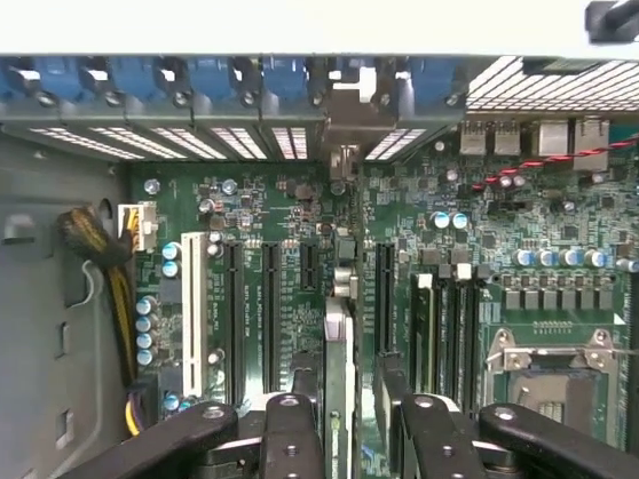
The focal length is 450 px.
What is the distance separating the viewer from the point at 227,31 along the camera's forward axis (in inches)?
3.70

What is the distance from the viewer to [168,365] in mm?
250

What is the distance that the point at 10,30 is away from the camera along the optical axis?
93mm

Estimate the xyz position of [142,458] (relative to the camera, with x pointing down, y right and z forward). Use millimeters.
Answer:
(40, -32, 82)

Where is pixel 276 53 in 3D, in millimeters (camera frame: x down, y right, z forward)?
(-40, -9, 95)

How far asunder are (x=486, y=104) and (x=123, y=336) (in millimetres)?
216

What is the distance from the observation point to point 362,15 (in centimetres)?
9.4

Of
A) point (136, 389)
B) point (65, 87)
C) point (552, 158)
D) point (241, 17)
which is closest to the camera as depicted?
point (241, 17)

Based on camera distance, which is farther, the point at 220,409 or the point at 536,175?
the point at 536,175

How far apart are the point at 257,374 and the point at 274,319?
1.30 inches

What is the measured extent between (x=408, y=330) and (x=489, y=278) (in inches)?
2.12

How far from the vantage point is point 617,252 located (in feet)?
0.820

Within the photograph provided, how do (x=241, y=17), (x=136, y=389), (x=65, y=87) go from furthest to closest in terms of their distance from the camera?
(x=136, y=389) > (x=65, y=87) > (x=241, y=17)

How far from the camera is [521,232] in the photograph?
249 mm

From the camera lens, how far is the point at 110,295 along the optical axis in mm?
232

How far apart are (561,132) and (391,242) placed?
101 mm

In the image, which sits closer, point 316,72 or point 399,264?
point 316,72

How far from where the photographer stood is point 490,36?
9.5 cm

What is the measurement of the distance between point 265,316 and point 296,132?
12.1 centimetres

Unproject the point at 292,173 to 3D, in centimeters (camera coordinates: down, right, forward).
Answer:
(-3.6, -1.5, 24.7)

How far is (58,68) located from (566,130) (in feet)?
0.704

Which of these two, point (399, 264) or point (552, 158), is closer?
point (552, 158)

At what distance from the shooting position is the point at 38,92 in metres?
0.134
